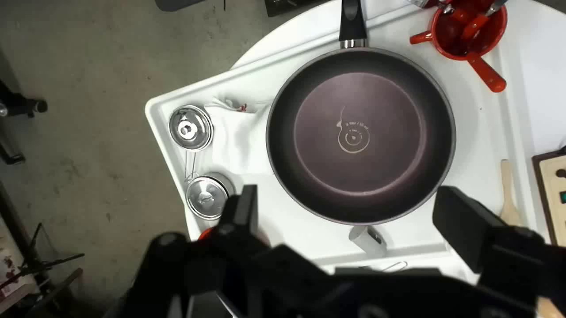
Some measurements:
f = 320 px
Q: What depth would a depth sensor at the camera report for the surface at [542, 20]? (Unit: metres) Leave out the unit.
A: 0.483
Q: Tell me the distance from the camera to the surface at [40, 234]. (Unit: metres) Leave out the unit.
A: 2.169
Q: From the surface at [40, 234], how far is the surface at [542, 20]? (Unit: metres) Leave out the unit.
A: 2.713
Q: Can you tell me which is farther away, the surface at [426, 43] or the surface at [236, 235]?
A: surface at [426, 43]
Q: I want to know how far the surface at [87, 206] is from the camera. (Unit: metres) Leave out the unit.
A: 1.965
Q: Which one's nearer, the surface at [24, 212] or the surface at [389, 131]?
A: surface at [389, 131]
Q: For the log: distance between the surface at [236, 235] and the surface at [389, 131]? (Unit: metres) Leave out the unit.
A: 0.519
